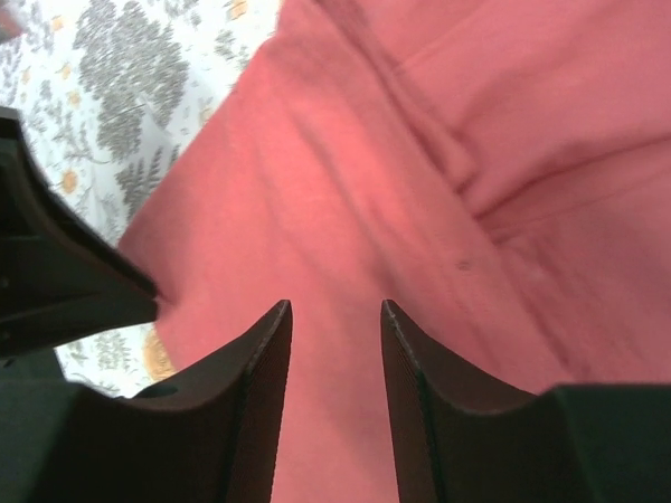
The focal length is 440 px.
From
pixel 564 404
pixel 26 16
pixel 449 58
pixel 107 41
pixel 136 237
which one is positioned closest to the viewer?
pixel 564 404

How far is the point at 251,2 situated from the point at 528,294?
0.222 metres

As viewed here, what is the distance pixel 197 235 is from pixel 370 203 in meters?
0.119

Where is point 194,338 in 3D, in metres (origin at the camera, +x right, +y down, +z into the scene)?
(-0.084, 0.052, 0.261)

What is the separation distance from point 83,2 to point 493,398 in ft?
1.393

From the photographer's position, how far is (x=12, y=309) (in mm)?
198

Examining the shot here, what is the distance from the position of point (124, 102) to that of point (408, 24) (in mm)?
225

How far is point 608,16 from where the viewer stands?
154 millimetres

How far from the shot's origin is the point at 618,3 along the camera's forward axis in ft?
0.500

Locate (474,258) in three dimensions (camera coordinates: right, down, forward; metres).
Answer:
(0.052, 0.003, 0.164)

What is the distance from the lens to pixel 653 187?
15.2cm

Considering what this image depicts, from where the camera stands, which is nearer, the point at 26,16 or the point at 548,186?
the point at 548,186

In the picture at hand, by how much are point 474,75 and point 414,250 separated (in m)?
0.075

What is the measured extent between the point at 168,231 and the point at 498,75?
0.659 feet

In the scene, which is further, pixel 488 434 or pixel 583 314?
pixel 583 314

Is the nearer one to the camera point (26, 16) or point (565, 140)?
point (565, 140)

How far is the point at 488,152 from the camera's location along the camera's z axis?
0.551 feet

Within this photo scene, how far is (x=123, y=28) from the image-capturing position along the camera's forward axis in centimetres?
32.1

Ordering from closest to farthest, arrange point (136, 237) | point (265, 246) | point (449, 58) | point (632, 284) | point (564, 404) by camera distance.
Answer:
point (564, 404)
point (632, 284)
point (449, 58)
point (265, 246)
point (136, 237)

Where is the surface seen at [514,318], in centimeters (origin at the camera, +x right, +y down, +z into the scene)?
(6.6, 2.4, 15.9)

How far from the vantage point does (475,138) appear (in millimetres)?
172

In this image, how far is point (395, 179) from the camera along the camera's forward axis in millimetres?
181

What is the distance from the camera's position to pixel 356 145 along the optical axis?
0.634 ft
